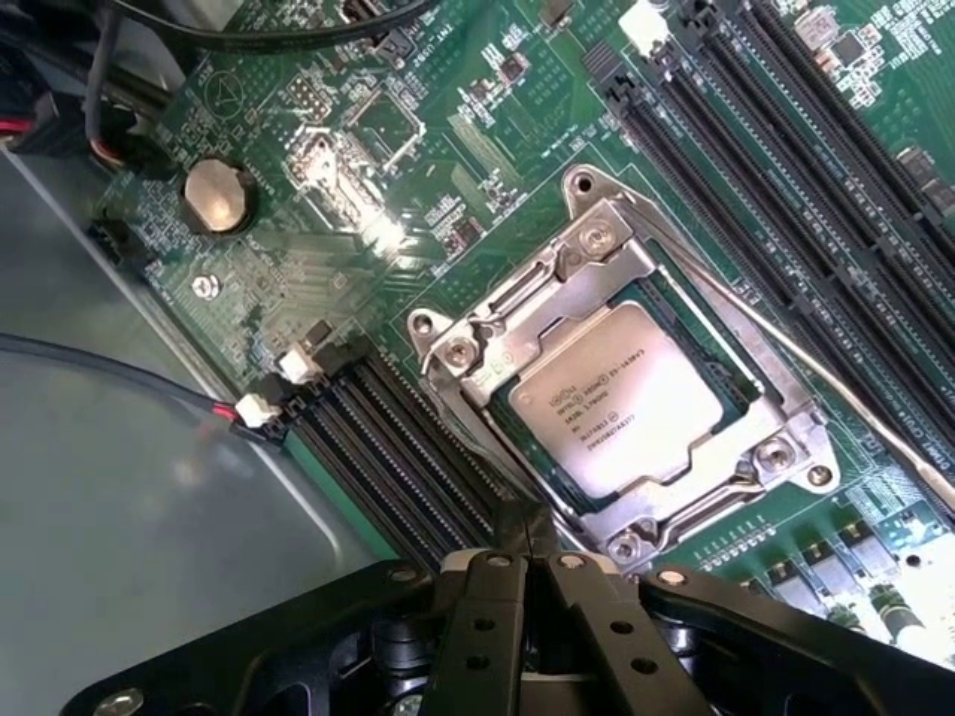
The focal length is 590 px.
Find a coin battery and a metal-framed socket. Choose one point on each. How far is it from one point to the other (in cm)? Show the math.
Coin battery: pixel (220, 193), depth ≈ 16.6 cm
Metal-framed socket: pixel (446, 351), depth ≈ 15.9 cm
Offset across the image ≈ 7.9 cm
Depth offset = 16.6 - 15.9 = 0.7 cm
Distance = √(offset across the image² + depth offset²) = √(7.9² + 0.7²) = 7.9 cm
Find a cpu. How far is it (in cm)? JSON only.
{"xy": [621, 397], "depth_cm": 15.0}
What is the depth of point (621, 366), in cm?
14.8
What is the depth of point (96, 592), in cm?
12.0
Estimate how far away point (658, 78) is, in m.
0.131
